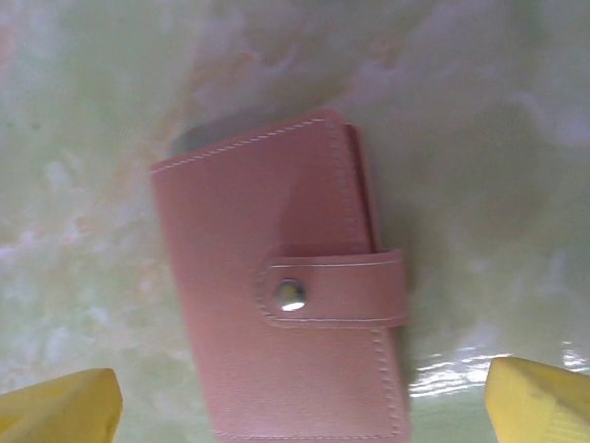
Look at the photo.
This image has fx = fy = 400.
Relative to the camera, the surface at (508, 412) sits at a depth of 0.09 m.
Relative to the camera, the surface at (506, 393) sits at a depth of 0.09 m.
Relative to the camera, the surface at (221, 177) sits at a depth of 0.13 m.
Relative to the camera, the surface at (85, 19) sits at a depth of 0.16 m.
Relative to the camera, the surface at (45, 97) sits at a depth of 0.18 m.
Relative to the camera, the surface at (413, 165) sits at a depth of 0.13 m.
